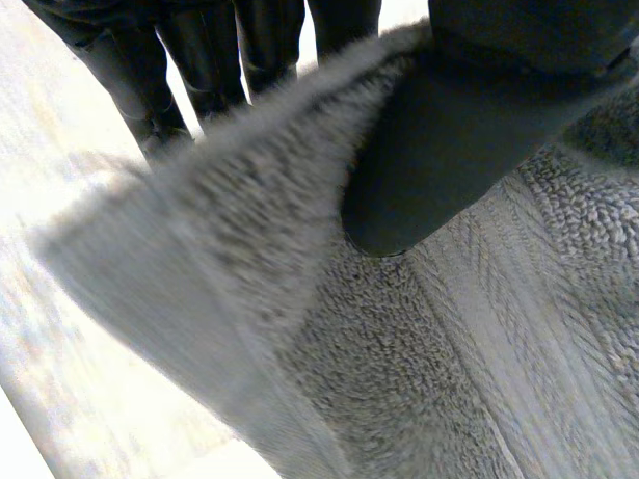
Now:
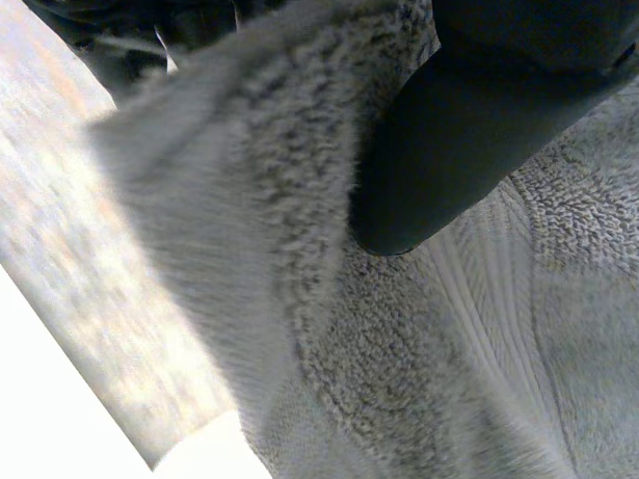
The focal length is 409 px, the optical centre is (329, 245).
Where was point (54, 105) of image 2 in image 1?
[33, 136]
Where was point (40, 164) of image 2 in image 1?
[9, 194]
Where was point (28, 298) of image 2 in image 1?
out of view
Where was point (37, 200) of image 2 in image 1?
[1, 230]
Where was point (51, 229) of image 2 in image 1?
[12, 261]
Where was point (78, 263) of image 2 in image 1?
[37, 299]
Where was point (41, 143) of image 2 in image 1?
[13, 173]
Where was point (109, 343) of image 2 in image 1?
[60, 388]
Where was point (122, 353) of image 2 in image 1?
[73, 400]
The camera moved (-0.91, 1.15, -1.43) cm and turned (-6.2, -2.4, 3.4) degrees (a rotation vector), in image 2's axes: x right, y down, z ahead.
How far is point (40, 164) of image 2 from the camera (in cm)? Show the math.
Same point in image 1: (9, 194)
Lens distortion: small
Corrected for the turn = (9, 194) rotated by (6.2, 2.4, -3.4) degrees = (27, 169)
Parallax in x = 27 - 40 = -13 px
Pixels from centre = 27 - 329 = -302 px
Depth = (focal length × move right - pixels from centre × move ahead) / parallax = (409 × (-0.91) - (-302) × (-1.43)) / (-13) = (-372.19 - 431.86) / (-13) = -804.05 / (-13) = 61.8 cm
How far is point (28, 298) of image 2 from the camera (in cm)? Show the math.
Same point in image 1: out of view, so can't triangulate
Depth ≈ 63.0 cm
